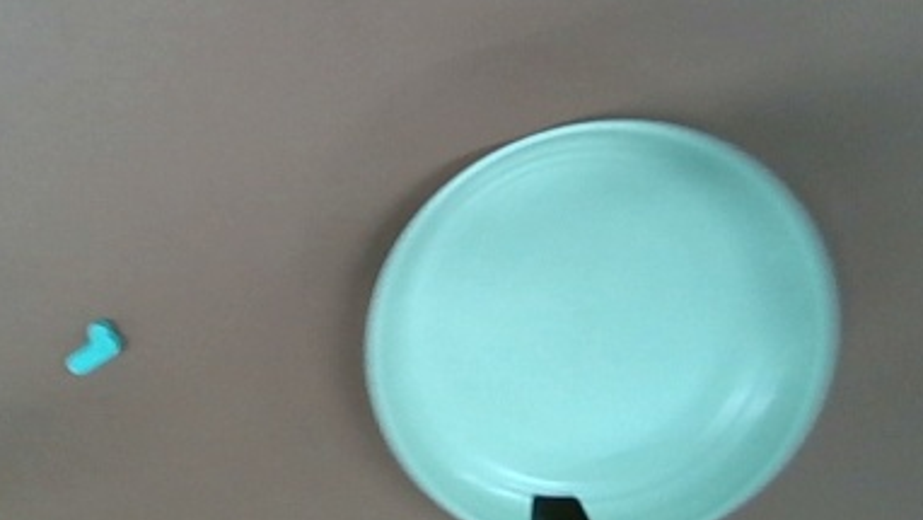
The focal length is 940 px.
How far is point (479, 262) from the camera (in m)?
0.411
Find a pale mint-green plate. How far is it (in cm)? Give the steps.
Location: (602, 310)
Edges: (368, 336), (837, 336)
Span in pixels = 837 − 368 = 469 px
Real span ≈ 20.0 cm
Depth = focal length × real span ÷ span in pixels = 940 × 20.0 ÷ 469 = 40.1 cm
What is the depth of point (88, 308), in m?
0.426
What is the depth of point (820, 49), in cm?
39.4
